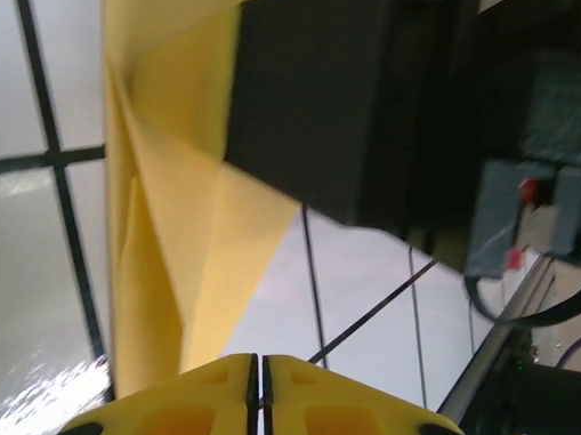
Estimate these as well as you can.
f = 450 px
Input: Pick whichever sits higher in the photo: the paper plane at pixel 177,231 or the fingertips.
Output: In the photo, the paper plane at pixel 177,231 appears higher than the fingertips.
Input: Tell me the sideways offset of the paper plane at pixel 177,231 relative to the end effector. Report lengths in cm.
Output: In the left-right direction, the paper plane at pixel 177,231 is displaced from the claw by 2.6 cm left.
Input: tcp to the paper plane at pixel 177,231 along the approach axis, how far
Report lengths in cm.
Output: The approach depth from the fingertips to the paper plane at pixel 177,231 is about 5.5 cm.
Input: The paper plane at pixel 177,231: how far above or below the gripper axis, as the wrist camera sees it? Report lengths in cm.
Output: In the eye-in-hand camera, the up/down gap between the gripper's aim and the paper plane at pixel 177,231 is 0.3 cm up.
